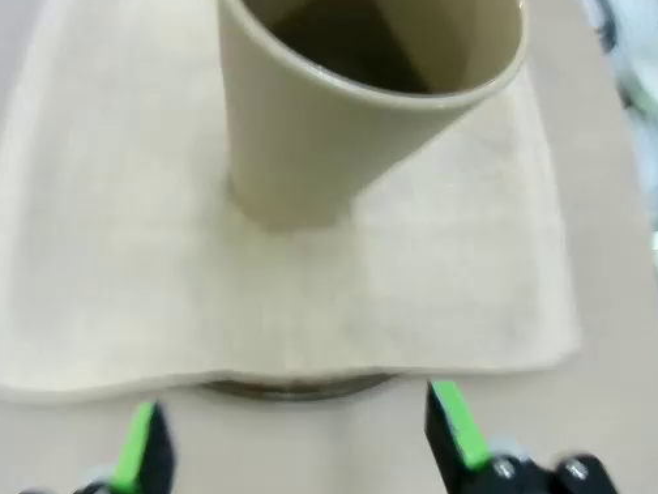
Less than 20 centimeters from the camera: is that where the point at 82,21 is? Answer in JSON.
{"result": false}
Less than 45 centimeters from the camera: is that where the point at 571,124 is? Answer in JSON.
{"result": true}
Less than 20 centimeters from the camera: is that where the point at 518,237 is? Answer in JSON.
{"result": false}
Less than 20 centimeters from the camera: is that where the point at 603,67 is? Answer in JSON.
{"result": false}
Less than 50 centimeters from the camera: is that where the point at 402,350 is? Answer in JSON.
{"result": true}
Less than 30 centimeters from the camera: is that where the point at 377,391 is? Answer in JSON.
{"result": true}
